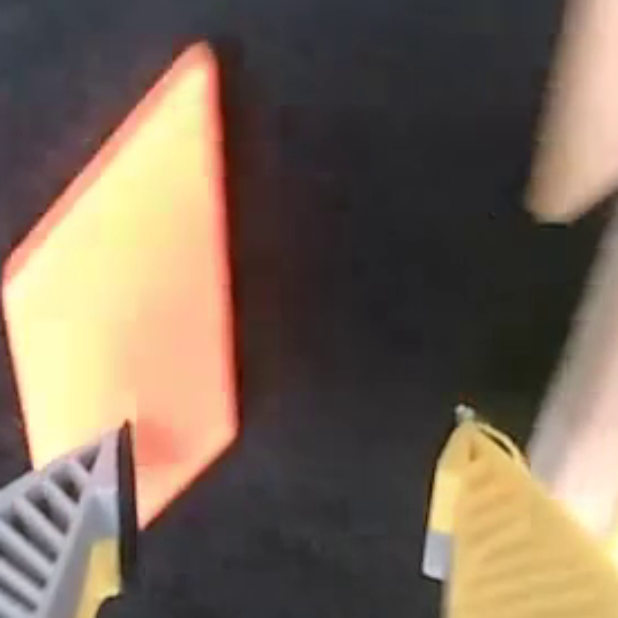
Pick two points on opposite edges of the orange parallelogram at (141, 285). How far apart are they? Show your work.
Physical size ≈ 2.7 cm
Opposite edges: (0, 294), (230, 280)
Size in the image = √((230 - 0)² + (294 - 280)²) = 230 px
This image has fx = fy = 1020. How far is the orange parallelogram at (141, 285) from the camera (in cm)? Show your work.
Depth = focal length × physical size / size in the image = 1020 × 2.7 / 230 = 12.0 cm
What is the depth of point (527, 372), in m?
0.123
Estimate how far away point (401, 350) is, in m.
0.120
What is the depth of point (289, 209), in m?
0.114
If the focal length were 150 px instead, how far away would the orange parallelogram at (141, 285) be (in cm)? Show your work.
Depth = focal length × physical size / size in the image = 150 × 2.7 / 230 = 1.8 cm
